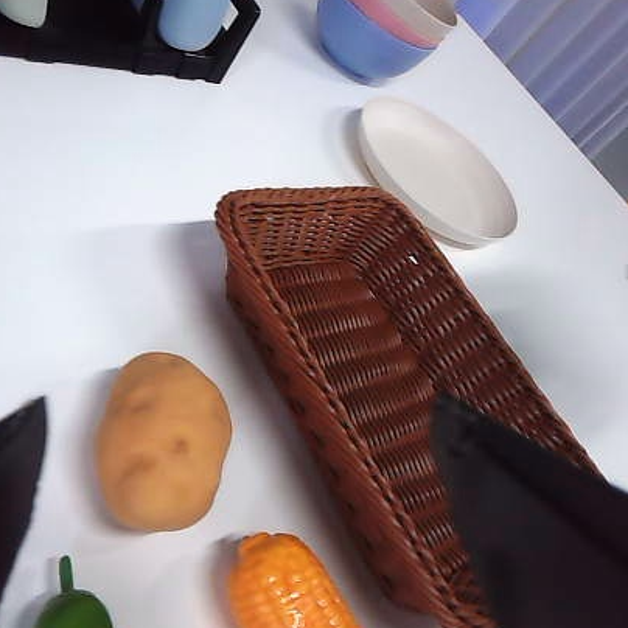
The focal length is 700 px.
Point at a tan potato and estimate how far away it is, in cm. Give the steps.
Location: (162, 443)
Endpoints: (139, 528), (183, 360)
Size in pixels = sqrt((183 - 139)^2 + (528 - 360)^2) = 174 px
Actual size ≈ 8.4 cm
Distance from the camera = focal length * actual size / size in pixels = 700 * 8.4 / 174 = 33.8 cm
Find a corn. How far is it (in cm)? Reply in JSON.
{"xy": [286, 603], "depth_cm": 31.8}
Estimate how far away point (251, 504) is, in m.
0.393
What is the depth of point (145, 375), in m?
0.346
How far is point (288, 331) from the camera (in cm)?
37.7
